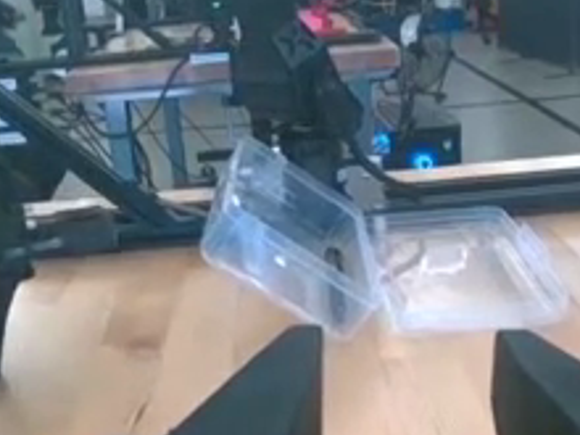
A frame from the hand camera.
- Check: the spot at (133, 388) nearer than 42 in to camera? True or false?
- True
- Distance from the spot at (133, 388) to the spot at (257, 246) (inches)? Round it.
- 5 in
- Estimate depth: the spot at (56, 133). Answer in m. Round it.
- 0.75 m
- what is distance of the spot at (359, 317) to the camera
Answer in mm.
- 580 mm
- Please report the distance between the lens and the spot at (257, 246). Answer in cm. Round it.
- 58 cm
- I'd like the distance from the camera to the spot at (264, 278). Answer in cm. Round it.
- 56 cm
